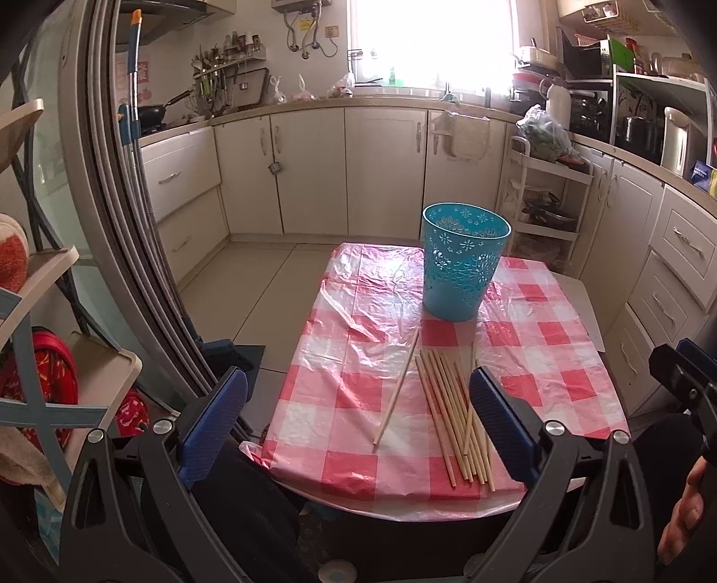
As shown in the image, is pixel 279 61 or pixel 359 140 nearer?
pixel 359 140

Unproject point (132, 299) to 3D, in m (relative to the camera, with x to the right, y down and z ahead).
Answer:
(-0.319, 0.012, 0.299)

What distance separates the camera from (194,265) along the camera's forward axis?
1268 mm

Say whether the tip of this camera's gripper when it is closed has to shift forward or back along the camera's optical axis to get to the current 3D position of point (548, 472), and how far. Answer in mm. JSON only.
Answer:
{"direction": "back", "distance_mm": 84}

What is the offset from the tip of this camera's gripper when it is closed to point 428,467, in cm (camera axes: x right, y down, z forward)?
(7.6, 15.1, 11.1)

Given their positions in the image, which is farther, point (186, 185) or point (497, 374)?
point (186, 185)

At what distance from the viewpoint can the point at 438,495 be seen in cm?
21.4

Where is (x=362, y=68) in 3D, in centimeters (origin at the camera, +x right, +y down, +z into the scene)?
(4.0, -141.5, 133.2)

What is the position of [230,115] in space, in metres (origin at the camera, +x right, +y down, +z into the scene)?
(-0.635, -0.890, 1.079)

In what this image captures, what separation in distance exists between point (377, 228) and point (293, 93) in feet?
3.112

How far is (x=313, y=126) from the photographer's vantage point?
1.111 metres

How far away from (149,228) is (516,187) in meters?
1.256

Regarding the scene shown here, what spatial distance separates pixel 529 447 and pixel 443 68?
191.5 centimetres

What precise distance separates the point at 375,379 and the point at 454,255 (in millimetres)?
194

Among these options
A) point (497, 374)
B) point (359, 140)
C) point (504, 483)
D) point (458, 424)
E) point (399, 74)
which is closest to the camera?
point (504, 483)

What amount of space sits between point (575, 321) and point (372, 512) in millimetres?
473

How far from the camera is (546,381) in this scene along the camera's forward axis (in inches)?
12.41

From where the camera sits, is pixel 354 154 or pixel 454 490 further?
pixel 354 154

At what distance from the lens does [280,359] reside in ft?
2.984

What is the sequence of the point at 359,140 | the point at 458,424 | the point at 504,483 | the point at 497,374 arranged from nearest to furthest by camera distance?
1. the point at 504,483
2. the point at 458,424
3. the point at 497,374
4. the point at 359,140

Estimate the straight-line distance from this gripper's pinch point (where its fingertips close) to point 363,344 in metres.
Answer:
0.267

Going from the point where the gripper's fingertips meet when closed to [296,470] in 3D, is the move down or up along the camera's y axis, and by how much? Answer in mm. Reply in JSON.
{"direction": "down", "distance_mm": 150}

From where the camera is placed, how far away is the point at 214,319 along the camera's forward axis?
3.477 ft

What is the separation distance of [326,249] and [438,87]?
125.8 cm

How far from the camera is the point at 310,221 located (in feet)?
4.687

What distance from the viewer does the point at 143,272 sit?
31.7 cm

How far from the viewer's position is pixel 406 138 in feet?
3.574
